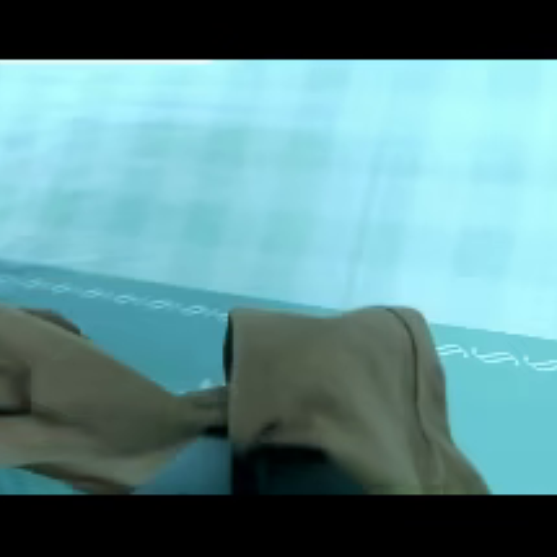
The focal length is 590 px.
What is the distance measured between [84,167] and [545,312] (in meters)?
0.43

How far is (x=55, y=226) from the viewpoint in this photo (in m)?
0.56

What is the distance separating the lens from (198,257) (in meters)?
0.52

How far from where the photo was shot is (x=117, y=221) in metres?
0.55

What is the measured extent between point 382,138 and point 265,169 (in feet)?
0.34

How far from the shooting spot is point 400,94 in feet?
1.72

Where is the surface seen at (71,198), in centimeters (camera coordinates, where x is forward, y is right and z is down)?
(57.2, -20.2, -7.8)

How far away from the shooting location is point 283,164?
530mm

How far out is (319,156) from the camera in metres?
0.52

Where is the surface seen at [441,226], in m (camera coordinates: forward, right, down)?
(0.483, 0.129, -0.041)

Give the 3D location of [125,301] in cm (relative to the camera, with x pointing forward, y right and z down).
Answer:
(50.5, -13.2, 2.0)

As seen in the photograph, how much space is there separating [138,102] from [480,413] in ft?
1.39

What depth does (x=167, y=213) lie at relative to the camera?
21.38 inches

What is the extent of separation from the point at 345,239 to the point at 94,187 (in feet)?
0.82

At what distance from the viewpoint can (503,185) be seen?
48.1cm

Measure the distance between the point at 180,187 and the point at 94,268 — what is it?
109mm

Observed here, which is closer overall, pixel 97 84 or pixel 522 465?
pixel 522 465

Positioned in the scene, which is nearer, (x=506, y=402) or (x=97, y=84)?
(x=506, y=402)

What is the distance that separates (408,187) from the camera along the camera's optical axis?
0.50m

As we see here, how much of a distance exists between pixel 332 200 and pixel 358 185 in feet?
0.08

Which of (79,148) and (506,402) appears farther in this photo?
(79,148)
